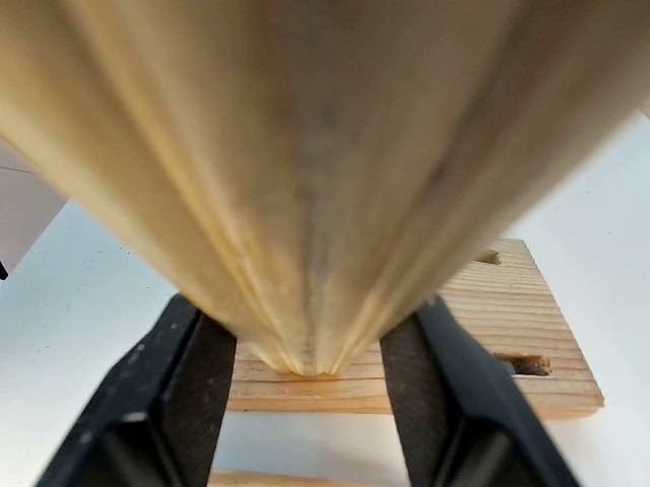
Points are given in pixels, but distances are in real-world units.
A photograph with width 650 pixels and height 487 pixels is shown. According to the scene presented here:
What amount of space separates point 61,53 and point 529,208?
0.232 ft

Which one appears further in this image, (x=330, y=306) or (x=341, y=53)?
(x=330, y=306)

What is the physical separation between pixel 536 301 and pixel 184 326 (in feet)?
0.500

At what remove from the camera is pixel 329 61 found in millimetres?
35

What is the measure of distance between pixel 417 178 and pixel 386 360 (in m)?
0.051

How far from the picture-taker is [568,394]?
0.404 ft

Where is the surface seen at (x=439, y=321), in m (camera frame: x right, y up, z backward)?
(0.025, -0.013, -0.064)

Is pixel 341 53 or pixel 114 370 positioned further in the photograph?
pixel 114 370

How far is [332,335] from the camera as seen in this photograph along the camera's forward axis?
0.239ft

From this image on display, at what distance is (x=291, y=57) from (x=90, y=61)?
23mm

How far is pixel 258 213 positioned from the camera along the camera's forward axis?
5.0 centimetres

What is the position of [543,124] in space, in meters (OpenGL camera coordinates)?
(0.030, 0.018, -0.042)

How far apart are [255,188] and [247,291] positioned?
0.023 meters

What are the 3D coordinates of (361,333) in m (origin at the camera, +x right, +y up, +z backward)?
(0.010, -0.017, -0.073)

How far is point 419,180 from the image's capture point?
0.148 ft

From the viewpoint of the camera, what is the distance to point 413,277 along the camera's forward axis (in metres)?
0.060

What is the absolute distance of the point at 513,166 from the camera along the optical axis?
4.6 centimetres

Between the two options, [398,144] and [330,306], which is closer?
[398,144]

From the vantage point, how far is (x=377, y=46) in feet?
0.110

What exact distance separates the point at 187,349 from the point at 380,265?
41mm

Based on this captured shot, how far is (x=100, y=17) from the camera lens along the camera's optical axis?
3.2 centimetres
